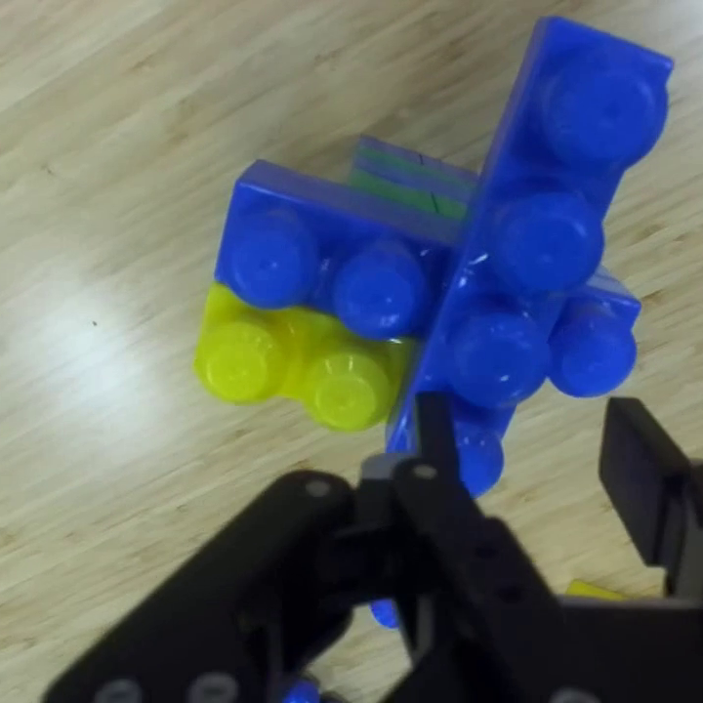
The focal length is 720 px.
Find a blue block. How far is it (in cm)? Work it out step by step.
Location: (530, 325)
Edges: (480, 475), (637, 47)
Apparent span = √((637 - 480)² + (475 - 47)²) = 456 px
Physical span ≈ 11.3 cm
Depth = focal length · physical span / apparent span = 720 · 11.3 / 456 = 17.8 cm
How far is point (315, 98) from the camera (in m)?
0.35
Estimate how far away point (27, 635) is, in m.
0.49
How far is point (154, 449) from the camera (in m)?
0.43
